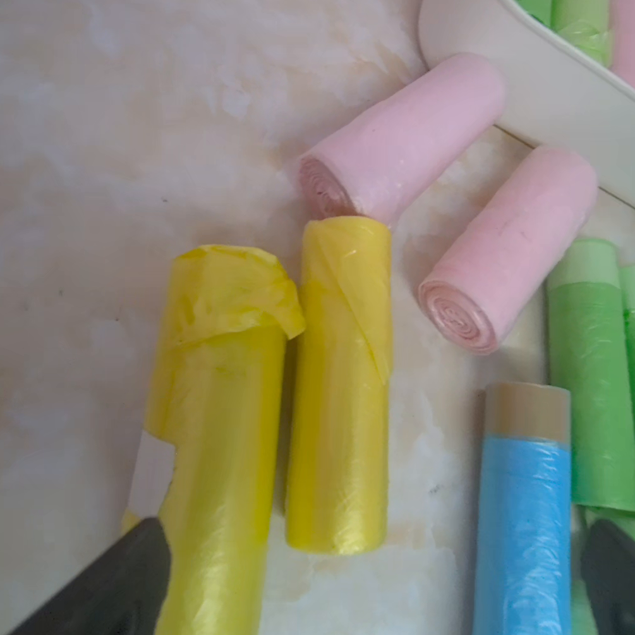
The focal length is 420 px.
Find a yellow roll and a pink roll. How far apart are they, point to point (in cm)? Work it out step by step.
Yellow roll: pixel (344, 369), depth ≈ 17.2 cm
Pink roll: pixel (486, 277), depth ≈ 21.2 cm
Gap in the image plane ≈ 7.8 cm
Depth gap = 21.2 − 17.2 = 4.0 cm
Distance = √(gap in the image plane² + depth gap²) = √(7.8² + 4.0²) = 8.8 cm
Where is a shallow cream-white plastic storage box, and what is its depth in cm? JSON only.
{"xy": [571, 105], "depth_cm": 26.2}
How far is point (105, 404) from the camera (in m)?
0.175
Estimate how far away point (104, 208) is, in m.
0.192
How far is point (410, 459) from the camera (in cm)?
22.1
